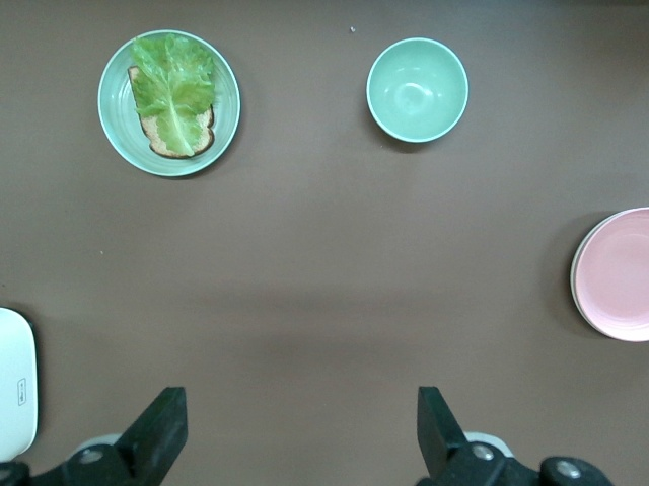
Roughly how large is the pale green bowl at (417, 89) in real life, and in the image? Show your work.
Physical span: about 13.6 cm
Edge pixels: (417, 37), (417, 142)
Span in pixels = 142 - 37 = 105 px
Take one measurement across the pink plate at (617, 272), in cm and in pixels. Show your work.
Physical span: about 17.6 cm
Edge pixels: (609, 217), (609, 336)
Span in pixels = 336 - 217 = 119 px
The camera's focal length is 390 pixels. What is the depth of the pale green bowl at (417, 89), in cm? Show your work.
Depth = focal length * physical span / span in pixels = 390 * 13.6 / 105 = 50.5 cm
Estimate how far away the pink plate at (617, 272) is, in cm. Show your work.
Depth = focal length * physical span / span in pixels = 390 * 17.6 / 119 = 57.7 cm
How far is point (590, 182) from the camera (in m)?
0.577
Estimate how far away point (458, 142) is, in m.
0.572
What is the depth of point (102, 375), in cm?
60.5
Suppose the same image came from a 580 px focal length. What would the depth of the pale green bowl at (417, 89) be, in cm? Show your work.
Depth = focal length * physical span / span in pixels = 580 * 13.6 / 105 = 75.1 cm
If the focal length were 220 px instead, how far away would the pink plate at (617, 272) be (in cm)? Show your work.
Depth = focal length * physical span / span in pixels = 220 * 17.6 / 119 = 32.5 cm
